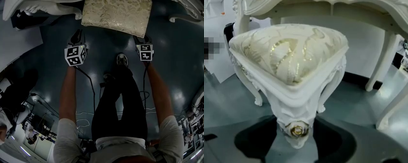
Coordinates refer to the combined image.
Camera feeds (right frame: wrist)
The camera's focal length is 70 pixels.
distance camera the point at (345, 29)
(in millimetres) 451 millimetres
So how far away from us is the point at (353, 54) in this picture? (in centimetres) 55.4 centimetres
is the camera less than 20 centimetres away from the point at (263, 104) no
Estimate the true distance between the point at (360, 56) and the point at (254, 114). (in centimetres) 90.3 centimetres
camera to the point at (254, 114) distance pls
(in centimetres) 37.1 centimetres
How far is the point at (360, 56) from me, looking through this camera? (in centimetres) 54.3 centimetres
